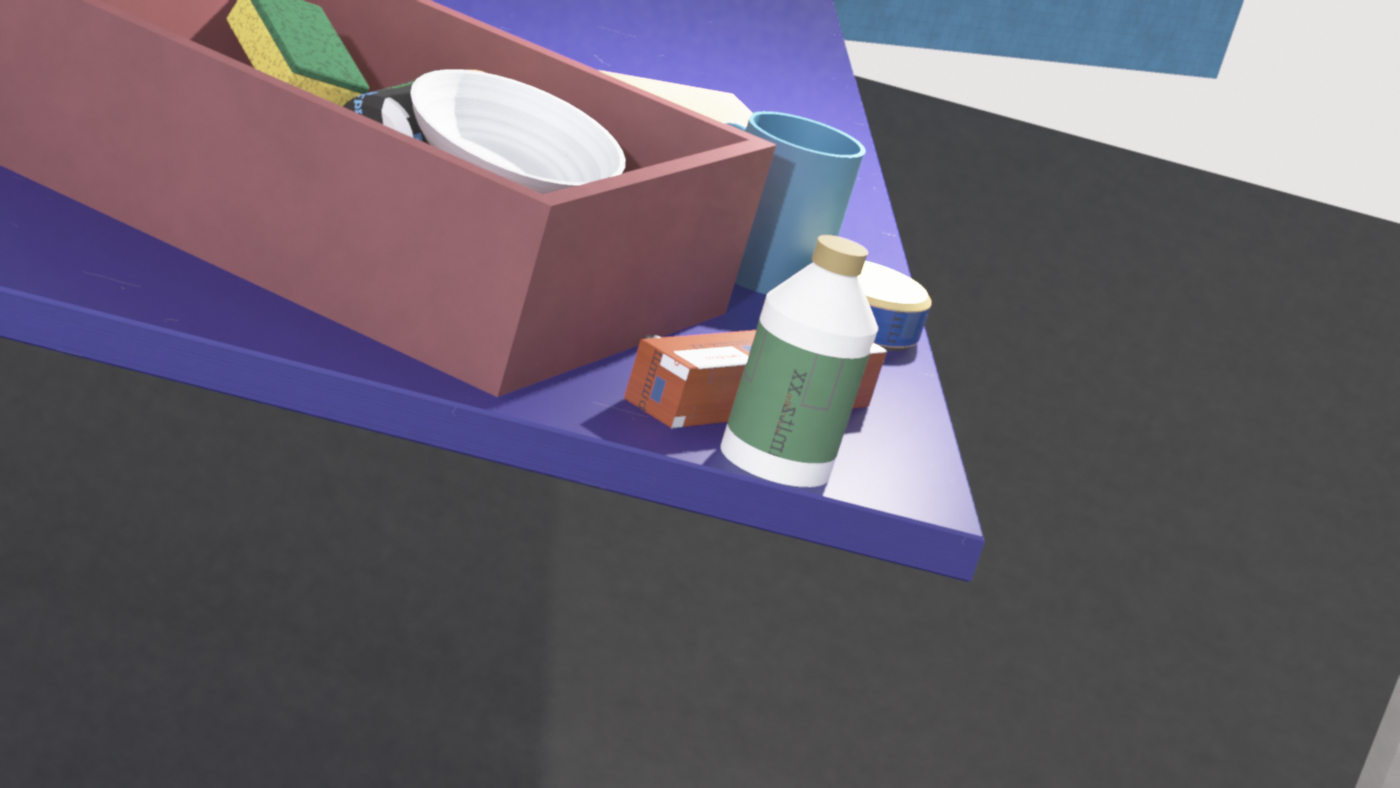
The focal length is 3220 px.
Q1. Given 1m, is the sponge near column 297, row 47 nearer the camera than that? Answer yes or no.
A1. No.

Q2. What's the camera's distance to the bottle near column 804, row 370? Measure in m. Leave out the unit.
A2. 1.84

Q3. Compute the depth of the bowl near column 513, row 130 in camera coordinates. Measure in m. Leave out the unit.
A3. 2.06

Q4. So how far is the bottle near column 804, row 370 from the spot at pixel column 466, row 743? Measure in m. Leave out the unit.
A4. 1.61

